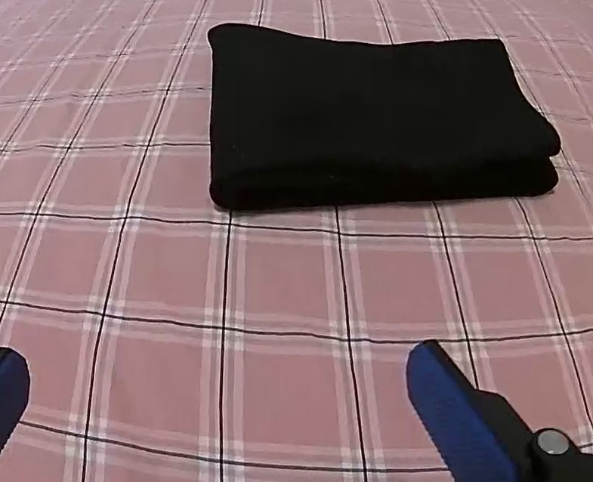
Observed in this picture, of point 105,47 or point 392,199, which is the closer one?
point 392,199

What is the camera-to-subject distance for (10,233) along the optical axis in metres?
0.318

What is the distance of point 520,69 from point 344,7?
0.247 meters

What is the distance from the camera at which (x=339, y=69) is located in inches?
15.44

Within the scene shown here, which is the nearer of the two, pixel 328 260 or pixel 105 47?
pixel 328 260

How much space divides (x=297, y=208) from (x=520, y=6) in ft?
1.889

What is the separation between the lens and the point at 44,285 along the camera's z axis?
290 millimetres

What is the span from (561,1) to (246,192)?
738mm

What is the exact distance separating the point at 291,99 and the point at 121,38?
29.1cm

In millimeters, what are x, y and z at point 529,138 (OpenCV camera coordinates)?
(204, -82, 356)

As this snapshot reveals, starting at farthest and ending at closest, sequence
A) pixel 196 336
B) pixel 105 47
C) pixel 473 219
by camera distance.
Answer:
pixel 105 47, pixel 473 219, pixel 196 336

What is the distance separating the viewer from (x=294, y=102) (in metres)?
0.367

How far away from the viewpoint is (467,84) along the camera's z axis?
387 millimetres

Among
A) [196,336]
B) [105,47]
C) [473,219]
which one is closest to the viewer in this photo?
[196,336]

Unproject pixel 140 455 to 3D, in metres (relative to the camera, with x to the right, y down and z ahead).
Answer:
(-0.082, 0.121, 0.227)

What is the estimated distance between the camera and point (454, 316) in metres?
0.291

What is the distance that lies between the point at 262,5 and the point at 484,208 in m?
0.408

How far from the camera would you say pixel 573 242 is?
330mm

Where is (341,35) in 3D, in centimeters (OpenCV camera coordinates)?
(6.0, -24.2, 51.2)

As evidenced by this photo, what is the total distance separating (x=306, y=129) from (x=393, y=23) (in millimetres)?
291

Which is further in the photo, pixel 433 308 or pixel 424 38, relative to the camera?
pixel 424 38

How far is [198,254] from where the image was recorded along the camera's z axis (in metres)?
0.314

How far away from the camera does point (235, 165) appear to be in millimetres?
334
